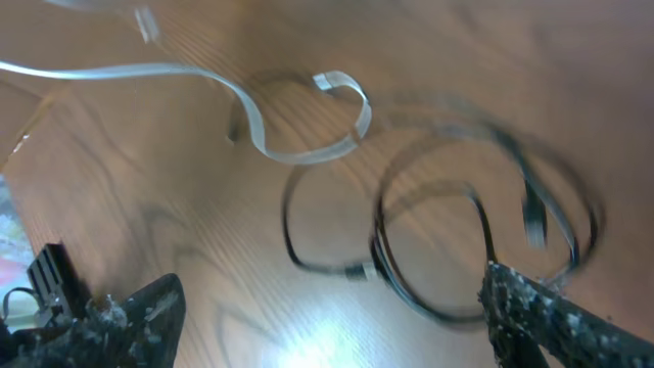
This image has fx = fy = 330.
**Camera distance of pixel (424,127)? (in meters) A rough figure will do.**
Roughly 0.36 m.

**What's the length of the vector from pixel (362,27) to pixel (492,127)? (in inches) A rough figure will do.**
Roughly 9 in.

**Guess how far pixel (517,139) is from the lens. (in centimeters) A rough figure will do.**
Roughly 32 cm.

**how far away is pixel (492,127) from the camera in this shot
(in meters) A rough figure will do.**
Roughly 0.33 m.

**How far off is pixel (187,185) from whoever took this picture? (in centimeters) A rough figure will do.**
Roughly 49 cm.

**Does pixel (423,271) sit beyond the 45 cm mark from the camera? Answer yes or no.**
No.

